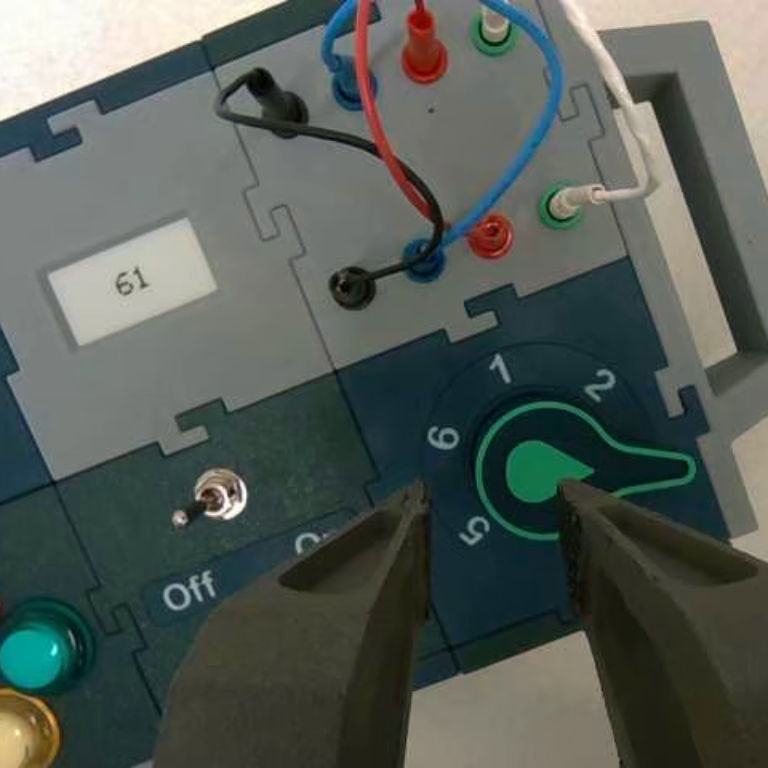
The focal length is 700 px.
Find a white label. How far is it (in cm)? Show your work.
Location: (124, 287)
Endpoints: (63, 311), (203, 253)
Span in the image = sqrt((203 - 63)^2 + (311 - 253)^2) = 152 px
True span ≈ 4.9 cm
Depth = focal length * true span / span in the image = 700 * 4.9 / 152 = 22.6 cm
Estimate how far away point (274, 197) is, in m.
0.214
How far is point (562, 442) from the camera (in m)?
0.201
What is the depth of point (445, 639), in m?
0.228
